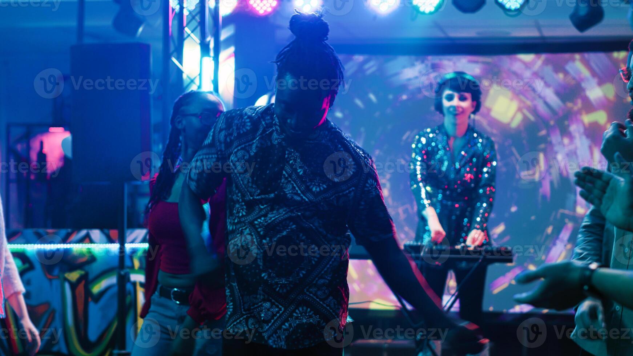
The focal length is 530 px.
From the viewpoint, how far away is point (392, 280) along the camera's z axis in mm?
1657

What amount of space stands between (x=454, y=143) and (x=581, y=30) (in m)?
2.25

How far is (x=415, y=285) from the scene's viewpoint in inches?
64.0

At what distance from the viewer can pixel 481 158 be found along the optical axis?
4.15 m

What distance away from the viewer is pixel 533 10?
6.68m

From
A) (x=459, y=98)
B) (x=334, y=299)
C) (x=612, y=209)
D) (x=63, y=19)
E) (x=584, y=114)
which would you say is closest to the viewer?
(x=612, y=209)

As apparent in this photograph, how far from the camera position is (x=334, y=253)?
1.60 meters

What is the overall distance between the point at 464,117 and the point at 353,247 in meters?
1.43

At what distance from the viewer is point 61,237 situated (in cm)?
459

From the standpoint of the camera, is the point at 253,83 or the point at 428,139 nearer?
the point at 428,139

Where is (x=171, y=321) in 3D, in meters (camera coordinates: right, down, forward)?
(-0.63, 0.62, 2.27)

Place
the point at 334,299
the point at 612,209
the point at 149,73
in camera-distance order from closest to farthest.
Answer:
1. the point at 612,209
2. the point at 334,299
3. the point at 149,73

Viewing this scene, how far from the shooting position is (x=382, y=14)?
21.9 ft

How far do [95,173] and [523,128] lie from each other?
4.99m

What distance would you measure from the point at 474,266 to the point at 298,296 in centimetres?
264

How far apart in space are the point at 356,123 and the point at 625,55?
11.1ft

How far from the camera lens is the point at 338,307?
1.60m

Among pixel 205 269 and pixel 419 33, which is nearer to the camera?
pixel 205 269

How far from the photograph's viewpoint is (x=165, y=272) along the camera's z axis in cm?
233

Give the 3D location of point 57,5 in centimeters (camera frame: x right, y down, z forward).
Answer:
(-375, -250, 762)

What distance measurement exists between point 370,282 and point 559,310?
521 cm

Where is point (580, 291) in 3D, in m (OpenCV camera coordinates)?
(0.65, 0.28, 1.29)

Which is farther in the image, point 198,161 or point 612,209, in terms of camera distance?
point 198,161
